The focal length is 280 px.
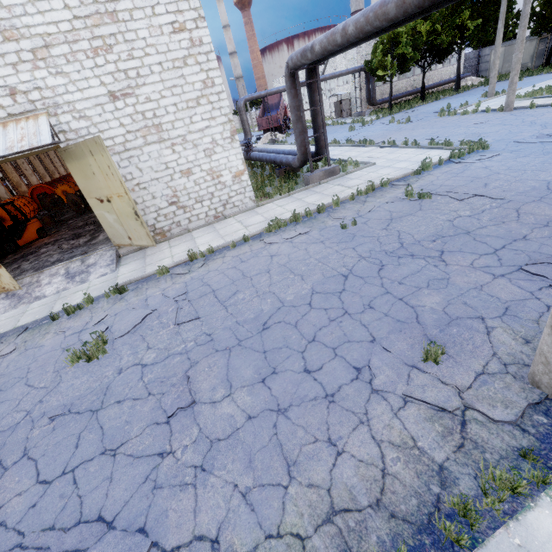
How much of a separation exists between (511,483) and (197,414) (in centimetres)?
394

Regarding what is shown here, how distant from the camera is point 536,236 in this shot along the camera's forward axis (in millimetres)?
6180

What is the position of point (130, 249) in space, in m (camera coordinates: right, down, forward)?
(-6.34, -1.15, 12.03)

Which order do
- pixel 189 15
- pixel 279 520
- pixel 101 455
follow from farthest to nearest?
pixel 189 15 > pixel 101 455 > pixel 279 520

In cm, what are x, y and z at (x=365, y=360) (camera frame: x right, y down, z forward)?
(146, 137, 450)

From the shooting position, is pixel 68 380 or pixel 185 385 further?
pixel 68 380

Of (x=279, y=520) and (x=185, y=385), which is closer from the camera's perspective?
(x=279, y=520)

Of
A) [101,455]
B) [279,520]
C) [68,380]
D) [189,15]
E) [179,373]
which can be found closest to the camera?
[279,520]

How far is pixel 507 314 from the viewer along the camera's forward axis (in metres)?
4.61

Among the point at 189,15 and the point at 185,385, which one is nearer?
the point at 185,385

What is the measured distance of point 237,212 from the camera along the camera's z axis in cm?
1268

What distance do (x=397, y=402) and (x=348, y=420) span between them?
0.72m

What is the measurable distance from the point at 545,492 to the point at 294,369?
3.10m

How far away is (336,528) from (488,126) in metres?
20.5

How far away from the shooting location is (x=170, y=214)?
12070 mm

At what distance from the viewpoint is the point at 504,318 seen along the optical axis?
455 centimetres

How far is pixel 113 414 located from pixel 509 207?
10.5m

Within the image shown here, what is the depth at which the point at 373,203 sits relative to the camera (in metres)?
10.1

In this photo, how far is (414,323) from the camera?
4.80m

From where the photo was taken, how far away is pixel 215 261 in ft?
29.6

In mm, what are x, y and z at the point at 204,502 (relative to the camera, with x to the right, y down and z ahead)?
(-861, 2738, 3338)

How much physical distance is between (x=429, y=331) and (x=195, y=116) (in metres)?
11.2

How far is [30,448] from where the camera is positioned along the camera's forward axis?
459 cm
